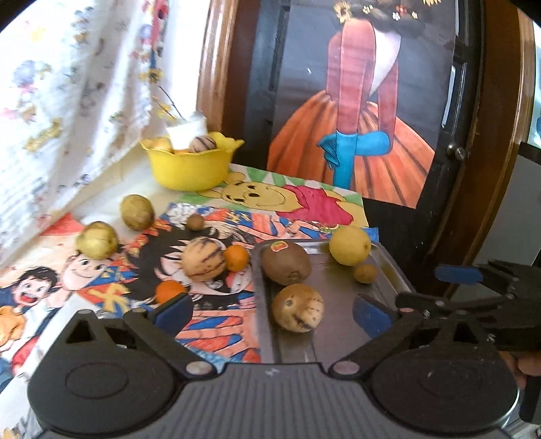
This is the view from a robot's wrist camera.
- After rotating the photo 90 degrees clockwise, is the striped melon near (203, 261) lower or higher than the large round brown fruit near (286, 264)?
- Higher.
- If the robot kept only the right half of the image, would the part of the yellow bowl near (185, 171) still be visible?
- No.
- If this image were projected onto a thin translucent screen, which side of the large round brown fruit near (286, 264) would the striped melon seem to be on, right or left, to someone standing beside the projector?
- Left.
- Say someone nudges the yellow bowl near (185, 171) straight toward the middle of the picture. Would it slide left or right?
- Right.
